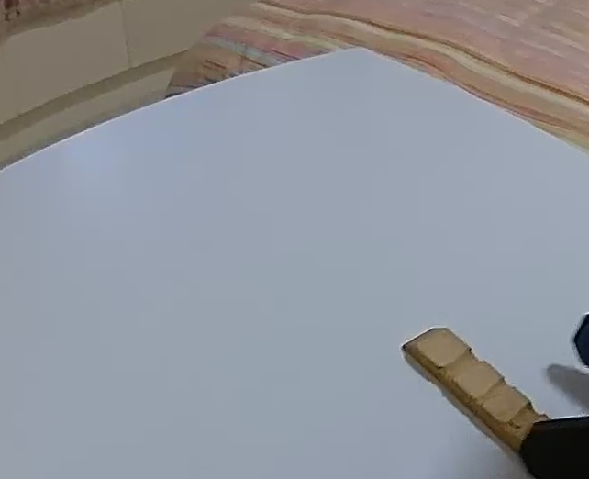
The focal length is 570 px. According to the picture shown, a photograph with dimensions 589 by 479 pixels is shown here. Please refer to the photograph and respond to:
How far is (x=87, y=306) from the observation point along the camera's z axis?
0.593 feet

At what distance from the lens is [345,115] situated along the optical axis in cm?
28.0

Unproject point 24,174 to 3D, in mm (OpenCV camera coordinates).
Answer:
(-137, -40, 265)

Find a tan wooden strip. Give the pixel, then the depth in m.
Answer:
(474, 386), 0.138 m

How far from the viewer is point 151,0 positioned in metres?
1.450

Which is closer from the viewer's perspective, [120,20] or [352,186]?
[352,186]

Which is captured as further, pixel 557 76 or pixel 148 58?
pixel 148 58

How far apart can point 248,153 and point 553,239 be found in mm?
135

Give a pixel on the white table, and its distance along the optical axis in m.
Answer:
(202, 288), 0.182 m

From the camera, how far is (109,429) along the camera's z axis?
141 mm

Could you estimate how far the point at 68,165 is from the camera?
10.41 inches

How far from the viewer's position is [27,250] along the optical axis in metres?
0.212

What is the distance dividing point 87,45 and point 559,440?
61.55 inches

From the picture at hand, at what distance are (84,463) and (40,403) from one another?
0.029 metres

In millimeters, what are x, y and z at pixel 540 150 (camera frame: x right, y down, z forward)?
(113, -47, 250)

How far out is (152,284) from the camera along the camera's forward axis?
7.31 inches

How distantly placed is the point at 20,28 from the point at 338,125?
1327 mm

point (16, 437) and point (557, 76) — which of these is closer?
point (16, 437)

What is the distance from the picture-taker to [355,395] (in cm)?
14.3
